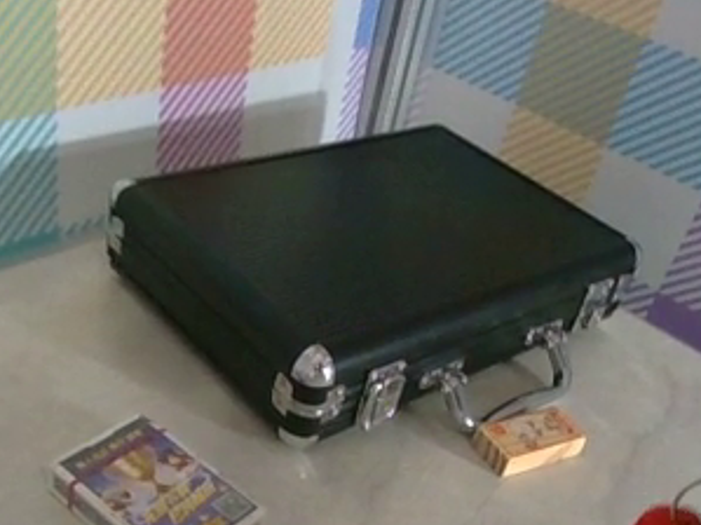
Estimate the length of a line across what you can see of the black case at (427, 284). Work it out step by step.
Real size ~ 32.1 cm
Edges: (129, 281), (619, 287)
Size in the image = sqrt((619 - 129)**2 + (287 - 281)**2) = 490 px
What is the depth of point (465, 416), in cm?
52.3
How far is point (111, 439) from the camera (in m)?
0.453
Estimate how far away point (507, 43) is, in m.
0.762
